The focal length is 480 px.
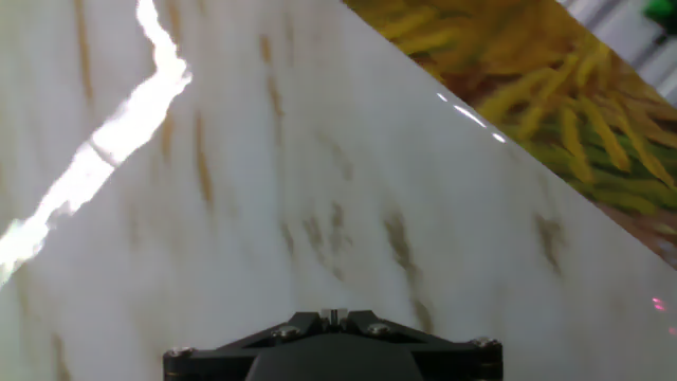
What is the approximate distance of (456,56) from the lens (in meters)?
0.33

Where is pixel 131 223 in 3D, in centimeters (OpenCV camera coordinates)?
(-15.1, 2.7, 34.6)

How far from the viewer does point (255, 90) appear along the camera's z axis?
33.9cm

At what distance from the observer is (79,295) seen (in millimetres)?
349

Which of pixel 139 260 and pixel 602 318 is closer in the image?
pixel 602 318

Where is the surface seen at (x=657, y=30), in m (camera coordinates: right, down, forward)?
(0.210, -0.104, 0.318)

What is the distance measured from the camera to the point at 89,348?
1.144 ft

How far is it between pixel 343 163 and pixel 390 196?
0.132ft

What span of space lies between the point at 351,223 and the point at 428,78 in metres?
0.11

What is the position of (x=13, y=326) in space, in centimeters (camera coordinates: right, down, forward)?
(-24.3, 10.4, 35.4)

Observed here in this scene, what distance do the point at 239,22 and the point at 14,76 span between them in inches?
6.84

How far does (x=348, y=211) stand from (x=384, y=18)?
13.6 cm

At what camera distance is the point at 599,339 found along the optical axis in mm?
320

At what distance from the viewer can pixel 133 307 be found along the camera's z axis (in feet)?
1.14

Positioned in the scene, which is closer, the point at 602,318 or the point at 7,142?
the point at 602,318

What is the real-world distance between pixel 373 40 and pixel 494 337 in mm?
219

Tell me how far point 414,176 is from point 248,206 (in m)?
0.12

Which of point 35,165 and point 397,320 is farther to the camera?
point 35,165

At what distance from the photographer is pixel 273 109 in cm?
33.8

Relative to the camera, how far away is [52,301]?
1.152ft

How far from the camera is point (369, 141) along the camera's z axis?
0.33 meters
